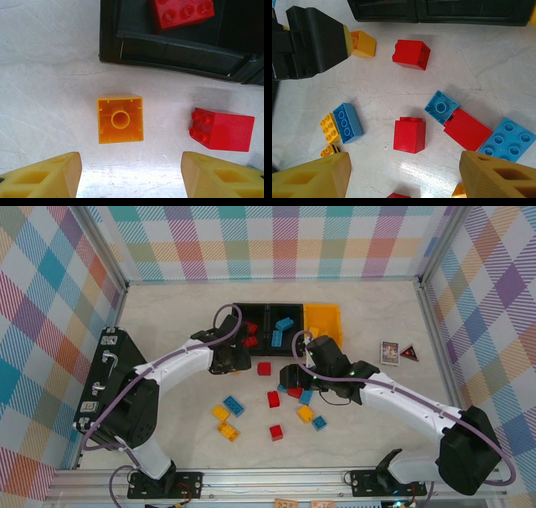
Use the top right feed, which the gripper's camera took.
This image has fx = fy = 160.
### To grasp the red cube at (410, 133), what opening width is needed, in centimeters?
I'd put it at 4.3 centimeters.

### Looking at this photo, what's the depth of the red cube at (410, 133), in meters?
Somewhere near 0.202 meters.

